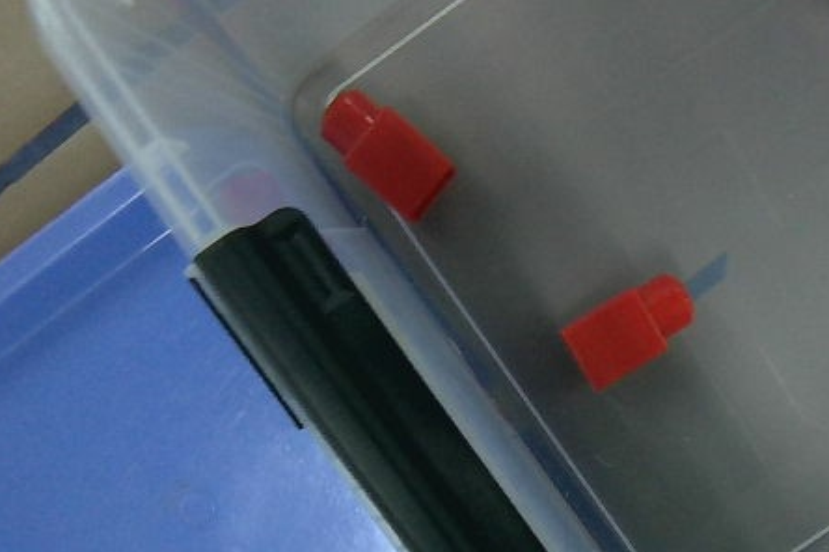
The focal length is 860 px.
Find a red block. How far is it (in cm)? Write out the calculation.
Position in the image: (388, 151)
Opposite edges: (331, 102), (436, 197)
Apparent span = √((436 − 331)² + (197 − 102)²) = 142 px
Actual span ≈ 6.0 cm
Distance = focal length × actual span ÷ apparent span = 860 × 6.0 ÷ 142 = 36.3 cm
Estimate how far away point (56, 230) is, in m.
0.377
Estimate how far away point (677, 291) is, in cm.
38.4
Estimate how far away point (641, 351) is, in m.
0.381
